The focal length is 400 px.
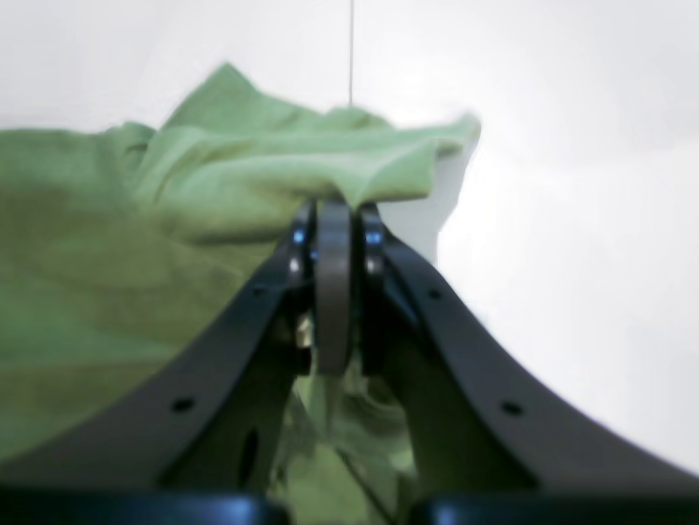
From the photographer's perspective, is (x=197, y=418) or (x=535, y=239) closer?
(x=197, y=418)

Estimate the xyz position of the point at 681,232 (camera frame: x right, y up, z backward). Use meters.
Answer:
(0.163, 0.015, -0.199)

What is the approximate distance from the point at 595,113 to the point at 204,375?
0.742ft

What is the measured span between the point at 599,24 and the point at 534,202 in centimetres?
9.6

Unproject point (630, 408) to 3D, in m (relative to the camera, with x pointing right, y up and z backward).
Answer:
(0.141, -0.073, -0.202)

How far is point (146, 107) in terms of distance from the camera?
0.25 meters

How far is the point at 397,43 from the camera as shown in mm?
223

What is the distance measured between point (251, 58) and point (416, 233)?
0.14m

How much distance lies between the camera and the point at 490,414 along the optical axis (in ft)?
0.18

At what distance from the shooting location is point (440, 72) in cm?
21.9

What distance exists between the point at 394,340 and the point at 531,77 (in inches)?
7.40

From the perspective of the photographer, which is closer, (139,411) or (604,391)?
(139,411)

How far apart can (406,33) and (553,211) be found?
0.12 metres

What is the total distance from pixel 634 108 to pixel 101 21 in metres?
0.32

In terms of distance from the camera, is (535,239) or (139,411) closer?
(139,411)

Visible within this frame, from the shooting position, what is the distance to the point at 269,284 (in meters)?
0.09

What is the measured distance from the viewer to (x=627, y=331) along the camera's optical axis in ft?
0.67

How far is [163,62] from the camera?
249mm

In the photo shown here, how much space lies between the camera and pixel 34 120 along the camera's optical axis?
267mm

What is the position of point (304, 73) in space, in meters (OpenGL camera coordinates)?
(-0.026, 0.109, -0.233)

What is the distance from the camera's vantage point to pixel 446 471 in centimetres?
6.8
